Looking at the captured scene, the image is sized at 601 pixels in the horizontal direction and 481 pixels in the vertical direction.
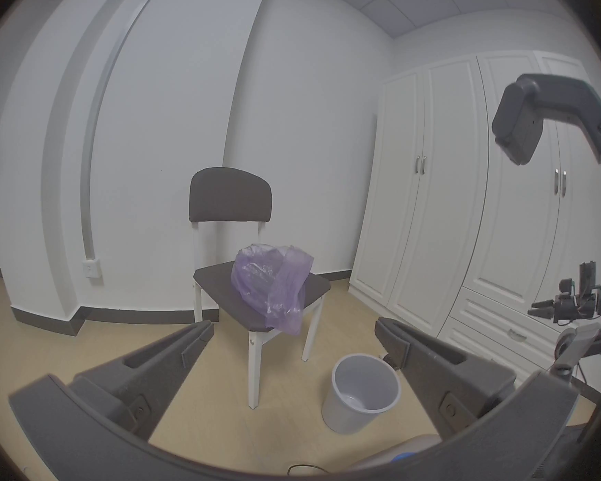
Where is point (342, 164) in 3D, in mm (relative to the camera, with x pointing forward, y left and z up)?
(1335, -338, 602)

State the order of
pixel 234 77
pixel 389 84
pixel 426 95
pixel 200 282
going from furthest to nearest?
pixel 389 84
pixel 426 95
pixel 234 77
pixel 200 282

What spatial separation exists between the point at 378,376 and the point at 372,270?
0.849m

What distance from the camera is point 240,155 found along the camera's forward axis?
98.3 cm

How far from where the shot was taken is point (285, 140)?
3.543 ft

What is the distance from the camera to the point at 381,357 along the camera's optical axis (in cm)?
80.5

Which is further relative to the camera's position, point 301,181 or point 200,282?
point 301,181

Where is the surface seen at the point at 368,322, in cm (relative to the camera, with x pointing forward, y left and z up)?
(112.3, -47.1, -55.7)

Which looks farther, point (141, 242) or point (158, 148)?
point (141, 242)

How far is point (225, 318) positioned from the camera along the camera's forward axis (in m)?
0.942

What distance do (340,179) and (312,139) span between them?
0.391 metres

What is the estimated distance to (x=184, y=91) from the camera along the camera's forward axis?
1.736ft

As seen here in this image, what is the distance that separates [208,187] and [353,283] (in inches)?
51.16

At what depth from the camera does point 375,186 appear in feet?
4.083

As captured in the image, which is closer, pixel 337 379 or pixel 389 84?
pixel 337 379

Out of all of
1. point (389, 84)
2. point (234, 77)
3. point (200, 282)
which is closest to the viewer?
point (200, 282)

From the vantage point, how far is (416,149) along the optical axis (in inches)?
36.86

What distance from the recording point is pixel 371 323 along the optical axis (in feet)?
3.610

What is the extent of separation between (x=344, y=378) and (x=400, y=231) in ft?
3.006

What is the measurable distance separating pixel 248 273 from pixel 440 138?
1.225 m

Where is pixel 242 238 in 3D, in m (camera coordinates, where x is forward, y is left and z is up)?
(1.137, 0.384, 0.012)

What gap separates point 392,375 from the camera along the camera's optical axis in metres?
0.473

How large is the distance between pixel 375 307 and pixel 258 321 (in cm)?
113.5
